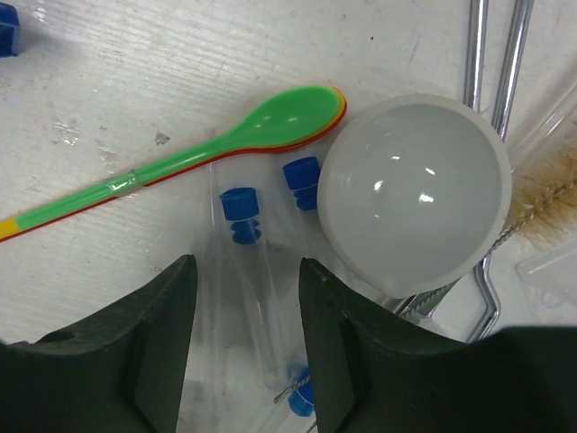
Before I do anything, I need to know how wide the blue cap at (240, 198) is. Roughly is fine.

13 millimetres

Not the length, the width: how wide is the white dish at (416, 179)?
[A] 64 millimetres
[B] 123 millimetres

[A]

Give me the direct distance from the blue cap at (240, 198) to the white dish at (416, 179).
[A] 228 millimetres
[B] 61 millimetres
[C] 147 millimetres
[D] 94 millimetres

[B]

